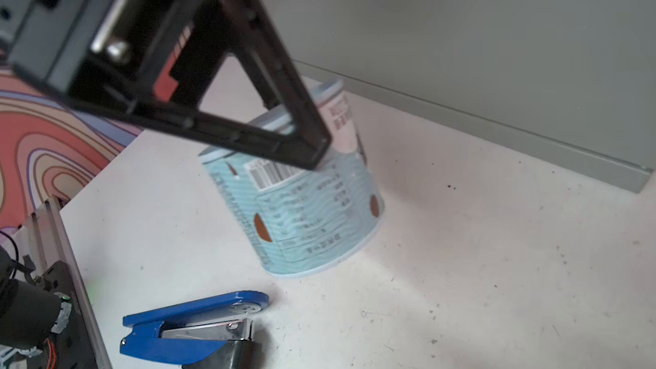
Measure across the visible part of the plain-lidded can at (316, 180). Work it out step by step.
Physical size ≈ 6.2 cm
Edges: (240, 223), (364, 154)
Size in the image = √((364 - 240)² + (223 - 154)²) = 142 px
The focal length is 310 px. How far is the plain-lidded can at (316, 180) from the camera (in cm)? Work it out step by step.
Depth = focal length × physical size / size in the image = 310 × 6.2 / 142 = 13.5 cm
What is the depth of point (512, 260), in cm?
23.0
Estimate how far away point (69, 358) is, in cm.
33.3
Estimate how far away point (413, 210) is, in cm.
28.1
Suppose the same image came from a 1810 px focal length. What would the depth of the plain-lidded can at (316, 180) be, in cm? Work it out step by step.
Depth = focal length × physical size / size in the image = 1810 × 6.2 / 142 = 79.0 cm
